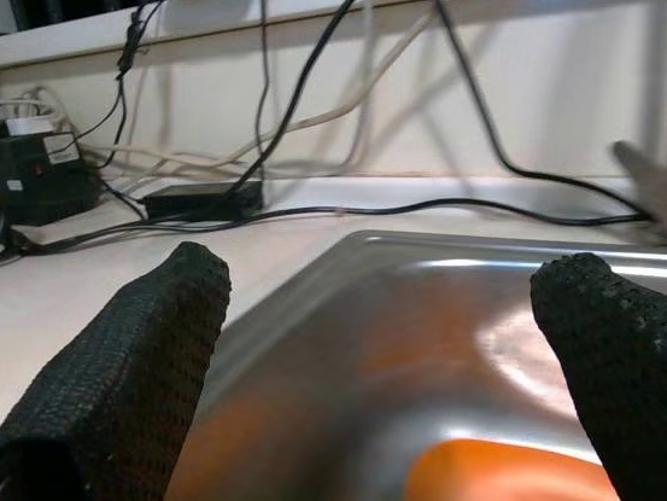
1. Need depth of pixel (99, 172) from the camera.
68 centimetres.
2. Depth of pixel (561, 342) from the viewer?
9 centimetres.
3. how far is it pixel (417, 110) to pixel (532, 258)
19 centimetres.
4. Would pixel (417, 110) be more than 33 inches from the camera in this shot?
No.
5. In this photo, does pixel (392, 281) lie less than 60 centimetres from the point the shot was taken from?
Yes.
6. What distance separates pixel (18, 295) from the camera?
39 centimetres.
